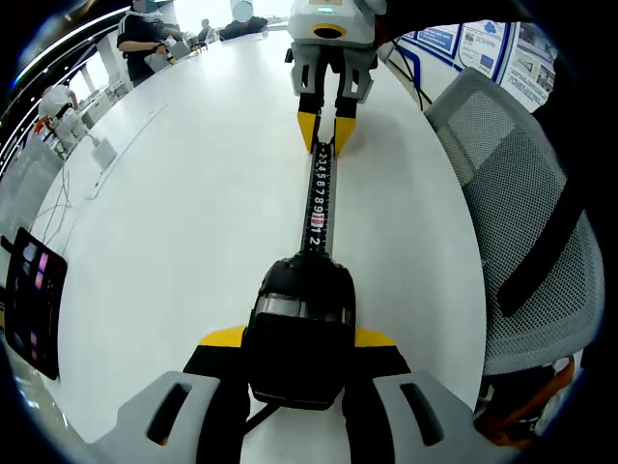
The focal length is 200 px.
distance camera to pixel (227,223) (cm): 18.8
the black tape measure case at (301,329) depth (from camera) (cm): 7.0
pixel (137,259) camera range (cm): 16.8
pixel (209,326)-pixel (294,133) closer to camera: pixel (209,326)
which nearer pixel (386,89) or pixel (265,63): pixel (386,89)
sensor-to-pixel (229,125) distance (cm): 26.9
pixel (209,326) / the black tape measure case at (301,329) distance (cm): 11.3
